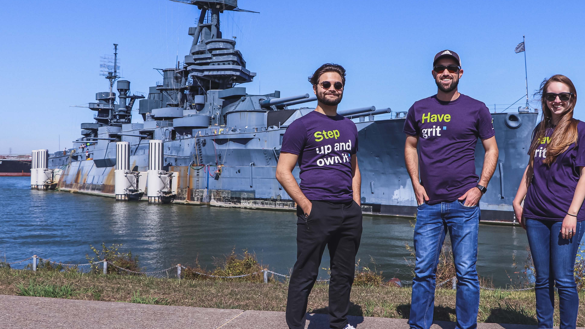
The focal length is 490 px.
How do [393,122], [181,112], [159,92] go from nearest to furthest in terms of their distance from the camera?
[393,122]
[181,112]
[159,92]

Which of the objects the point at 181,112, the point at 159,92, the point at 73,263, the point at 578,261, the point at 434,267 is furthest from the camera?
the point at 159,92

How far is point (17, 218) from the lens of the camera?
27.6 metres

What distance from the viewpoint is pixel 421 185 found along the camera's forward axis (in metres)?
3.41

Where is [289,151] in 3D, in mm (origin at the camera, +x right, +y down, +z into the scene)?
(-20, -89, 3290)

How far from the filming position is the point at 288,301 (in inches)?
126

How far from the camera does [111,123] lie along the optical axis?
2347 inches

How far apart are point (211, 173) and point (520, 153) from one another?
20356 millimetres

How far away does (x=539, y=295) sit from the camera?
3206mm

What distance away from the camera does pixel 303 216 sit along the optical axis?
10.6ft

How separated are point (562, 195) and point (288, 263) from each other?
11.9m

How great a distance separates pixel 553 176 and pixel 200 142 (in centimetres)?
3390

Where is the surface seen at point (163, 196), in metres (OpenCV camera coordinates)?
(-9.73, 2.39, 37.46)

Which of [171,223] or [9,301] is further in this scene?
[171,223]

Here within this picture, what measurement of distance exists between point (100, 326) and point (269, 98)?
3297cm

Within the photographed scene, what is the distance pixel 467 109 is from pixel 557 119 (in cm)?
59

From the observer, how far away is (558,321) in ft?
12.5

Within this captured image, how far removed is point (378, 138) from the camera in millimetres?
25463

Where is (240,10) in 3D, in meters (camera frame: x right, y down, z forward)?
(-4.63, -13.59, 44.06)

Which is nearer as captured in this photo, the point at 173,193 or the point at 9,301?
the point at 9,301

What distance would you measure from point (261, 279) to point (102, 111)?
58346 millimetres

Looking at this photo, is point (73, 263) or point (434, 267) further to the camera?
point (73, 263)

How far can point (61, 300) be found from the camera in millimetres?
4042
